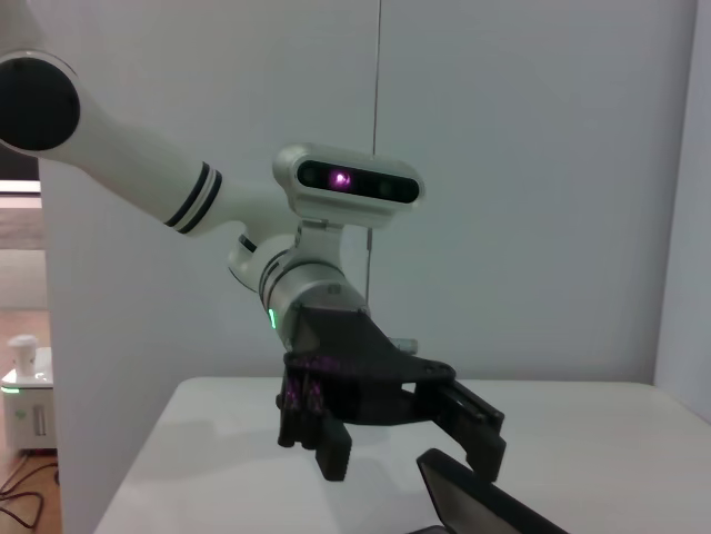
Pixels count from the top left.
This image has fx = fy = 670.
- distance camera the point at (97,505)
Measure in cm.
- Approximately 87cm.
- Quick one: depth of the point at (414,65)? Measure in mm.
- About 772mm.
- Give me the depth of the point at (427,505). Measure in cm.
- Estimated at 55cm.
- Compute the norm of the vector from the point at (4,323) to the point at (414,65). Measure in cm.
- roughly 344cm
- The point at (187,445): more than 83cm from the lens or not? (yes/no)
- No.
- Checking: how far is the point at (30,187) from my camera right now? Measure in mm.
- Depth: 4465mm.
